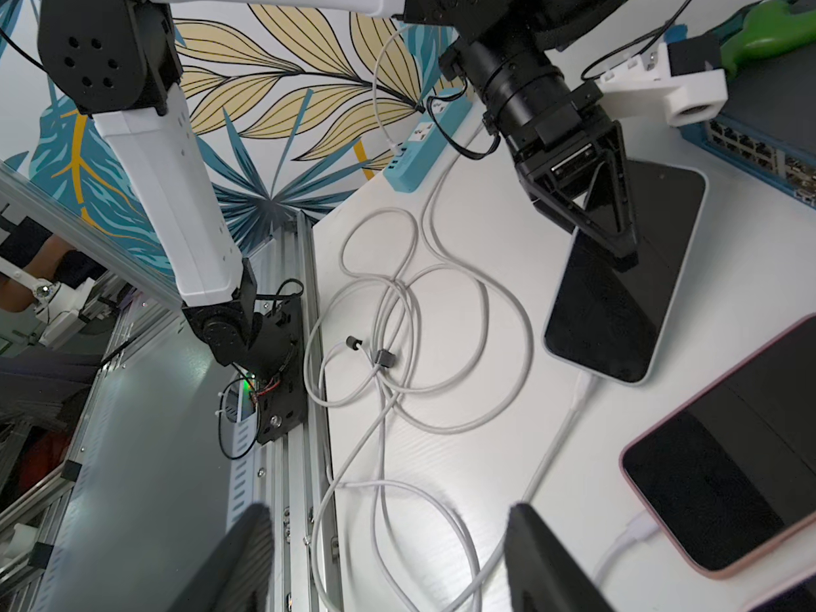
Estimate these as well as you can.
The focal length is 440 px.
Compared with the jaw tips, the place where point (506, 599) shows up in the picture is lower.
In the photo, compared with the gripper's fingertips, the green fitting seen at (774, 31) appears higher.
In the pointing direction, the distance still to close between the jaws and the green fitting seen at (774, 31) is 29.6 centimeters.
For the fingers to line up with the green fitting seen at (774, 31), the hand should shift 27.6 centimeters right.
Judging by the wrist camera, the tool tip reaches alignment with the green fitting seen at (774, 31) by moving up.
